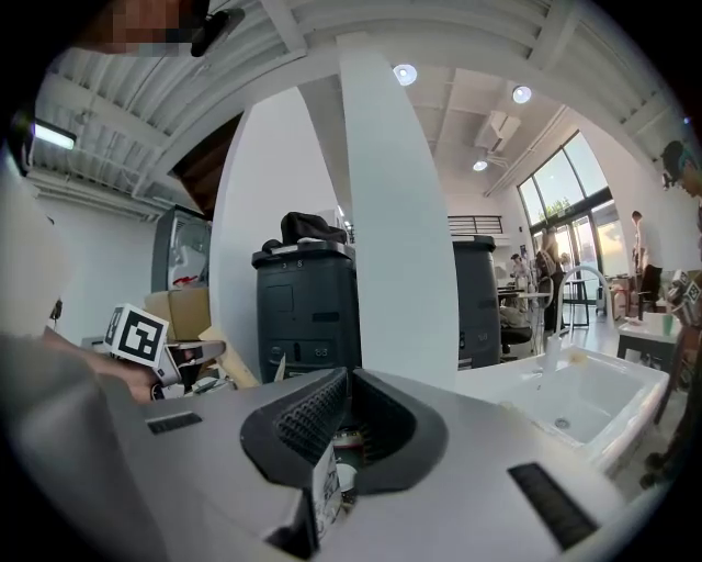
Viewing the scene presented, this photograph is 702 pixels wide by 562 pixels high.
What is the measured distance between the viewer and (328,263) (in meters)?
0.723

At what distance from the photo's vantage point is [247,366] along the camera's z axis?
841 mm

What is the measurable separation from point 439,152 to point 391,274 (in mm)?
6746

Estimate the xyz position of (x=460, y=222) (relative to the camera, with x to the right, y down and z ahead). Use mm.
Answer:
(4261, -2492, 5567)

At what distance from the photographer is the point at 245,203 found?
2.963 ft

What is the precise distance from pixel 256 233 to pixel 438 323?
3.840ft

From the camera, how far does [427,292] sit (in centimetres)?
32.1

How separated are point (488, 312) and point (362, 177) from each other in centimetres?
85.1

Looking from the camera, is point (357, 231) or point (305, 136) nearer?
point (357, 231)

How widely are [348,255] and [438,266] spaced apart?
48.0 cm

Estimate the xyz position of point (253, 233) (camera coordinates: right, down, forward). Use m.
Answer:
(-0.653, -0.355, 0.995)

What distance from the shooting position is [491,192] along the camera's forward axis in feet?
17.012

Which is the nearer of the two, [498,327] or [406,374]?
[406,374]

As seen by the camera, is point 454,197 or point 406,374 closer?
point 406,374

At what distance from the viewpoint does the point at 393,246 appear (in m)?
0.338

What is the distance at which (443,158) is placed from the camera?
14.893 feet

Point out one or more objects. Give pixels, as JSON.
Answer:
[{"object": "sink", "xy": [597, 402]}]

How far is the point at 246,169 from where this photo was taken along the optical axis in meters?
0.876
